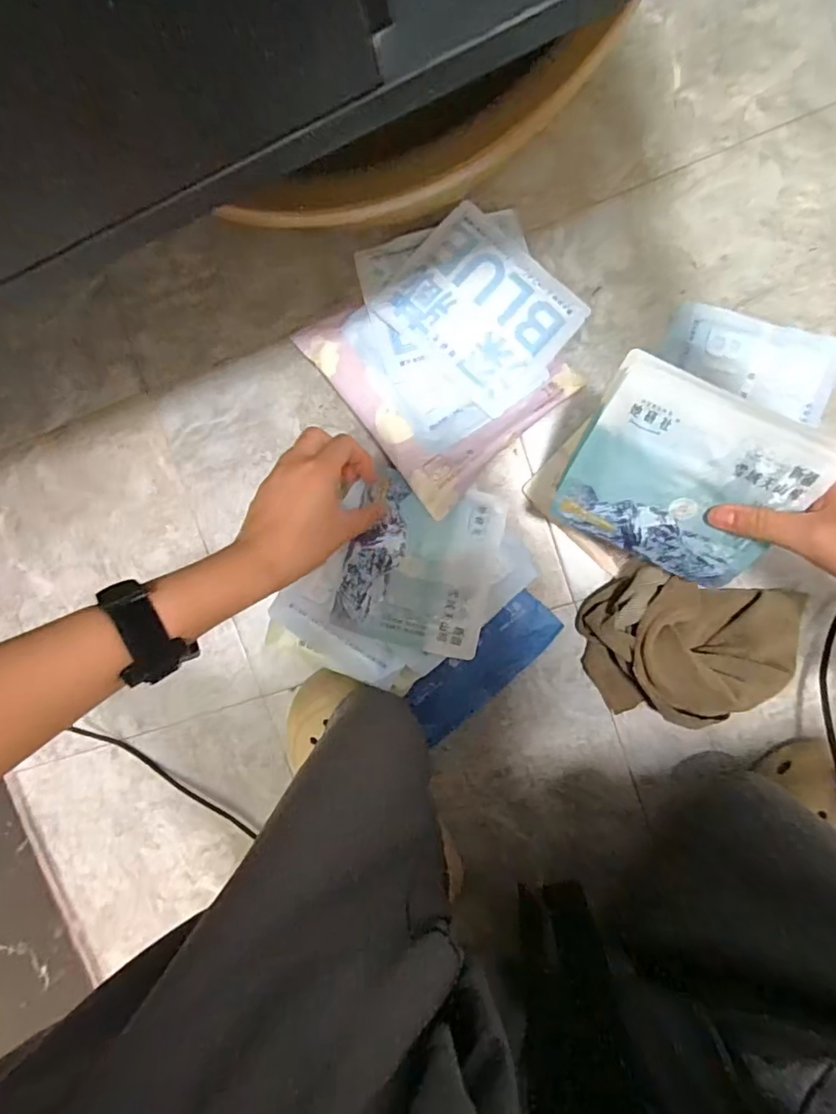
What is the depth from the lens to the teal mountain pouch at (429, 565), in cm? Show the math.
Opposite edges: (480, 493), (439, 658)
Physical span across the line of sight ≈ 13.3 cm
Span in pixels = √((480 − 439)² + (658 − 493)²) = 170 px
Focal length ≈ 560 px
Distance = focal length × physical span / span in pixels = 560 × 13.3 / 170 = 43.8 cm
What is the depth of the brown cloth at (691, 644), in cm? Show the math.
Opposite edges: (575, 627), (796, 670)
Physical span across the line of sight ≈ 17.6 cm
Span in pixels = √((796 − 575)² + (670 − 627)²) = 225 px
Distance = focal length × physical span / span in pixels = 560 × 17.6 / 225 = 43.8 cm
